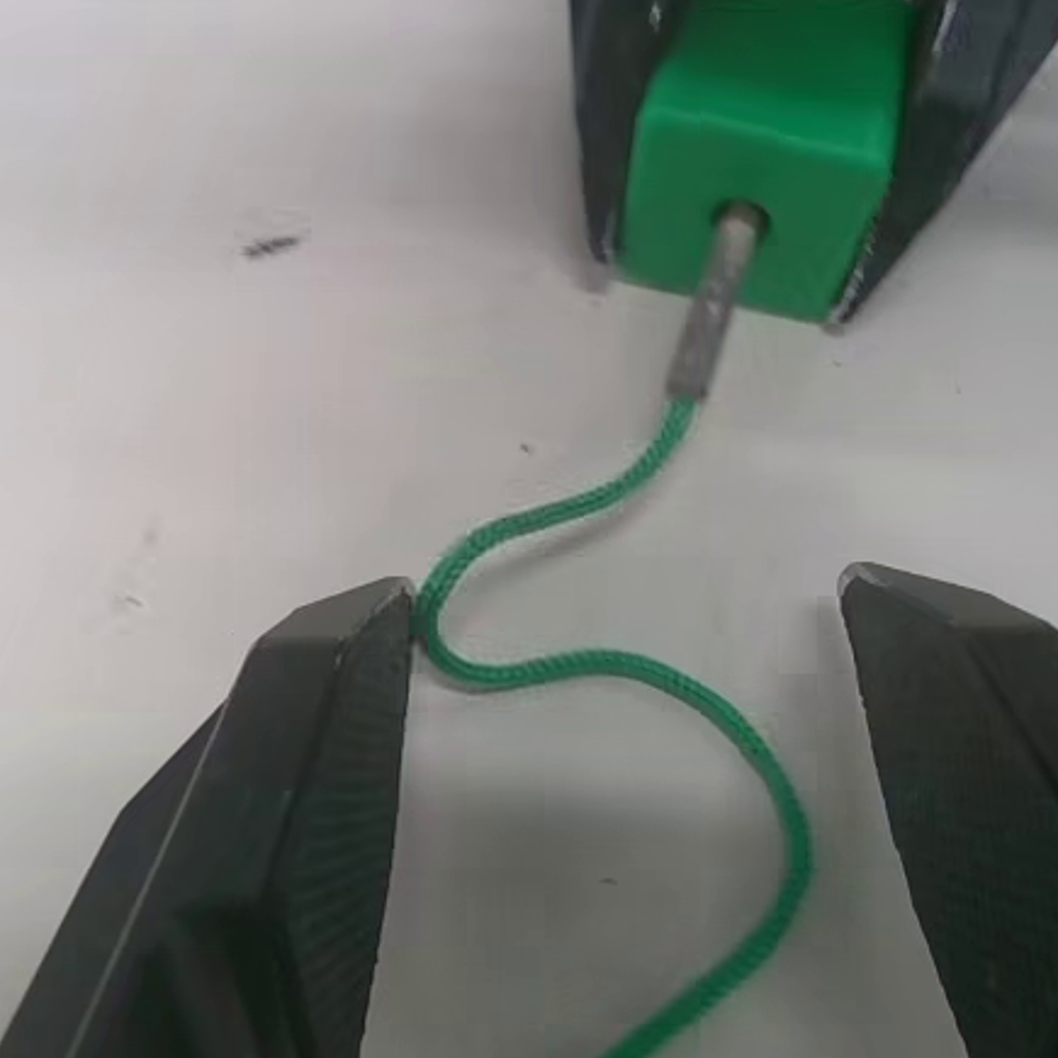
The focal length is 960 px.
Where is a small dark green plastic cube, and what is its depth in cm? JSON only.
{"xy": [774, 98], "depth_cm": 10.4}
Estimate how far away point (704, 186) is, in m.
0.111
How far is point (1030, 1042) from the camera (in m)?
0.063
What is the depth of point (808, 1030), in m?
0.090
